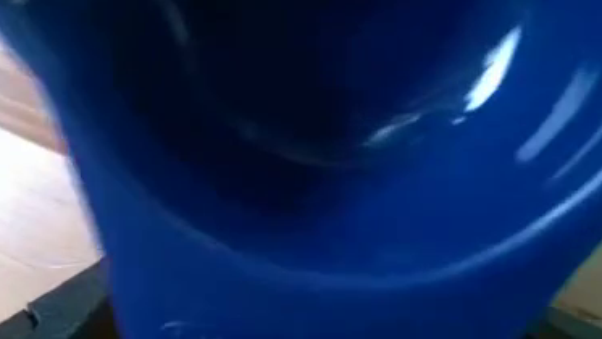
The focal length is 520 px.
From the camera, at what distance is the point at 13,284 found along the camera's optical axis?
0.121 metres

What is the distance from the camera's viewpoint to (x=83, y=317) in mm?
67

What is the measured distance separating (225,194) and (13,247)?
0.283ft

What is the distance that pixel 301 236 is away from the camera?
0.201 feet

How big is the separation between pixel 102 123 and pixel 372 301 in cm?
3.4

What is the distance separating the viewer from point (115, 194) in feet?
0.180

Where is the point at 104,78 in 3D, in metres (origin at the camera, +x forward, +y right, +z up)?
(0.058, -0.023, 0.010)

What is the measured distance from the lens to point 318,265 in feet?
0.188

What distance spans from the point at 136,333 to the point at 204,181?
0.068ft

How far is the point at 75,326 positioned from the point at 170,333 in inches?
0.54

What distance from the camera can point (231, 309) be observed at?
0.058 m

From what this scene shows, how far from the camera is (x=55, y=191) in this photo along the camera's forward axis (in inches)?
4.74

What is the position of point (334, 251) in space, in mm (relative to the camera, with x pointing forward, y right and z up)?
(60, 4, -9)

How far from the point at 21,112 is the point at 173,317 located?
0.088 m

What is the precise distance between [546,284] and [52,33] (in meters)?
0.055

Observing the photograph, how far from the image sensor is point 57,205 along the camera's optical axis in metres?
0.120

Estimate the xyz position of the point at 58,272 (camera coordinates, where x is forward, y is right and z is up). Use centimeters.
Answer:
(12.0, -5.9, -2.5)

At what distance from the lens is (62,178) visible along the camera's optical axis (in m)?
0.120
